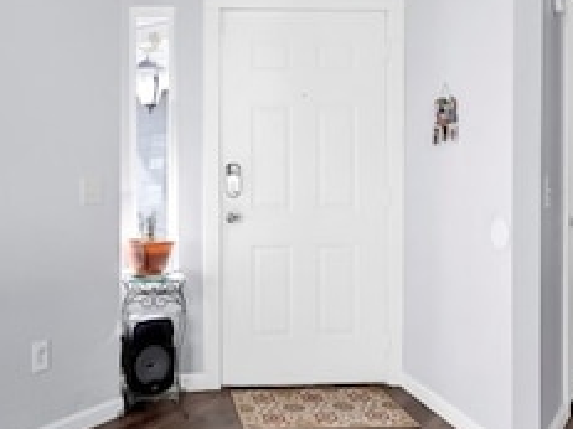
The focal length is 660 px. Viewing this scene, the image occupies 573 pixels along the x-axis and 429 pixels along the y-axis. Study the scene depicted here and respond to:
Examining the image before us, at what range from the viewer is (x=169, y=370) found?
3123 millimetres

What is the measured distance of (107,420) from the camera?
9.46 ft

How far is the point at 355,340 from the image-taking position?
357 centimetres

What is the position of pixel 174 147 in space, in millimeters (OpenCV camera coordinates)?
(-586, -345, 3285)

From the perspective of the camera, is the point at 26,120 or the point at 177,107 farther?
the point at 177,107

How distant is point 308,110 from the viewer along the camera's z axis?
3434 mm

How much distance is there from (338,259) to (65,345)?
1.49 m

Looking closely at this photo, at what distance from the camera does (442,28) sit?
315 centimetres

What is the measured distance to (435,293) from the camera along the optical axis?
3.30 m

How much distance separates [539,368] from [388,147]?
1253 mm

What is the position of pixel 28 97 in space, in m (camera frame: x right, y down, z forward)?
(-1.04, -0.47, 2.46)

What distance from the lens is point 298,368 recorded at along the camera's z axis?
11.5 feet

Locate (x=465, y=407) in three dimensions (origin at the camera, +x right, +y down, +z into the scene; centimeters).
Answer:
(71, 81, 306)

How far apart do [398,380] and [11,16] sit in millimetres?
2566

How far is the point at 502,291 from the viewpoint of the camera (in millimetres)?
2802

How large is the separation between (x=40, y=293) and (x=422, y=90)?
202cm

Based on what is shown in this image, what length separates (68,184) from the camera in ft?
8.73

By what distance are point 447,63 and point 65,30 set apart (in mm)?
1701

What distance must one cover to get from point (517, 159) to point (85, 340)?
1.89 meters

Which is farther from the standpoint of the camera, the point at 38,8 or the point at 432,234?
the point at 432,234

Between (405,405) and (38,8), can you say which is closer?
(38,8)
